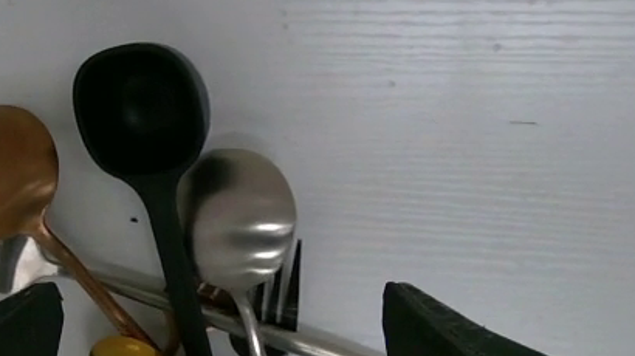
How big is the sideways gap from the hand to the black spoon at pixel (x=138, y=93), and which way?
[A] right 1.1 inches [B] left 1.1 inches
B
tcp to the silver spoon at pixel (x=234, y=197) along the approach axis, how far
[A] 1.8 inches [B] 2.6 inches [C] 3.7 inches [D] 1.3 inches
B
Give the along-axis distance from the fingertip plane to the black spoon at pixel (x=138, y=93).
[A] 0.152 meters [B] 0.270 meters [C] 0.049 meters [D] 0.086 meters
D
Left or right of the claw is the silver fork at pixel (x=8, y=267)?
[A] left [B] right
A
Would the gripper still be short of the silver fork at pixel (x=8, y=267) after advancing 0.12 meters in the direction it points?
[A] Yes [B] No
B
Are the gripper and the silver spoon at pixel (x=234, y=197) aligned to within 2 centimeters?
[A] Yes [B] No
B
